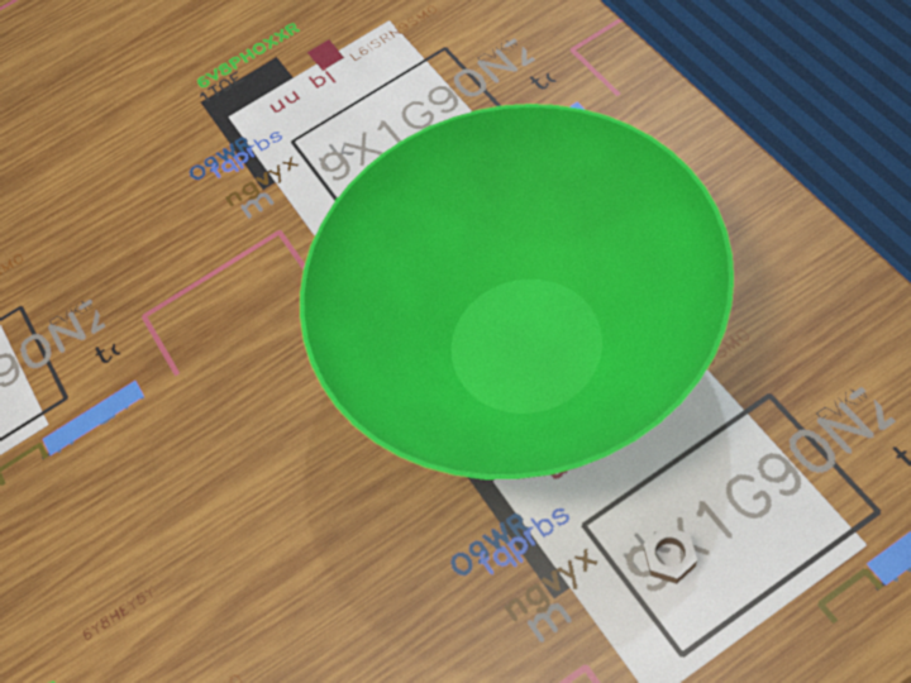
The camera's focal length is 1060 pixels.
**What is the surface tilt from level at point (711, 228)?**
68°

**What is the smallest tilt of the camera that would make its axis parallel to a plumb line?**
30°

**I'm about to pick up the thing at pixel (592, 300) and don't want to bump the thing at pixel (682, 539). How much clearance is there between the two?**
44 millimetres

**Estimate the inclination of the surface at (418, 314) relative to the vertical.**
47°

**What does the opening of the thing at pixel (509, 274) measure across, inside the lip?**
178 millimetres

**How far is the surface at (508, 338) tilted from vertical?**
90°

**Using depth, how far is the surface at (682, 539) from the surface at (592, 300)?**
124 millimetres

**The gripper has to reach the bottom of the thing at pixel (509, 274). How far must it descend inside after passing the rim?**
63 millimetres

